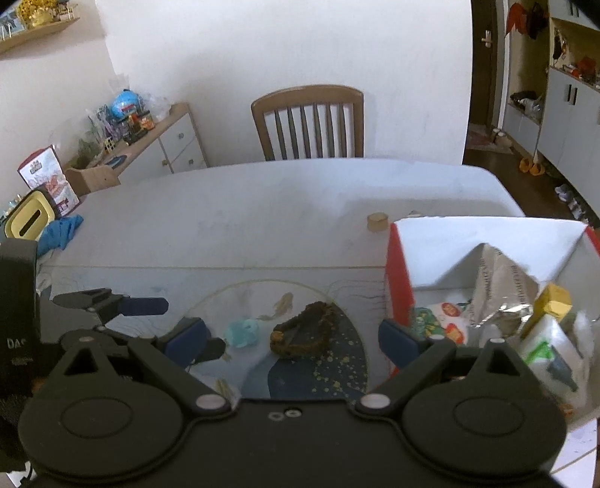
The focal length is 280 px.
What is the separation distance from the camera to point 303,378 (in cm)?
26.8

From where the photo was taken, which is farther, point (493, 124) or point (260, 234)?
point (493, 124)

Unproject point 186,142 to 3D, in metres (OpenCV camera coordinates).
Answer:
(-0.487, -0.516, 1.116)

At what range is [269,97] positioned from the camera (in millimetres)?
976

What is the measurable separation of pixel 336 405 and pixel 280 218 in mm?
407

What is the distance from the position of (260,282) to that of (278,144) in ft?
3.19

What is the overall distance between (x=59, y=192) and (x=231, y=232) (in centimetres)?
64.3

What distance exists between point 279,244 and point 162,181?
42.3 centimetres

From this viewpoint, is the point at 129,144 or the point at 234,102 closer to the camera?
the point at 129,144

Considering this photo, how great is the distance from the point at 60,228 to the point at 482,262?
2.777ft

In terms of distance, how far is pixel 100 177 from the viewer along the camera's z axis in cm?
69.0

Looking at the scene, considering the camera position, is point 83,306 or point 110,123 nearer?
point 83,306

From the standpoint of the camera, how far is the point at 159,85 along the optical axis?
101.9 cm

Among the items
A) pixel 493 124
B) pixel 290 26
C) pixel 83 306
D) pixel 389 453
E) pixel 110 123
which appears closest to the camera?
pixel 389 453

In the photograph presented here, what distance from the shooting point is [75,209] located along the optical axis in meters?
0.66

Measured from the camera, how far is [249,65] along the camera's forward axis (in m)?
0.96

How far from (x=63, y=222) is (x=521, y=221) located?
909mm

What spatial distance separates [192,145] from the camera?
1.17 meters

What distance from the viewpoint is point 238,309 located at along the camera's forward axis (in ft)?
1.12

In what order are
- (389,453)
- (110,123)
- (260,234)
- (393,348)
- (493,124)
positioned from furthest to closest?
(493,124) > (110,123) > (260,234) > (393,348) > (389,453)

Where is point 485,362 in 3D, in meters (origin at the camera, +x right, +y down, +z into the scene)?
(0.059, 0.033, 0.067)

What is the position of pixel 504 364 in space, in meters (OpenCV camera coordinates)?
(0.070, 0.036, 0.068)

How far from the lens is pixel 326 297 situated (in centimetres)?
33.4
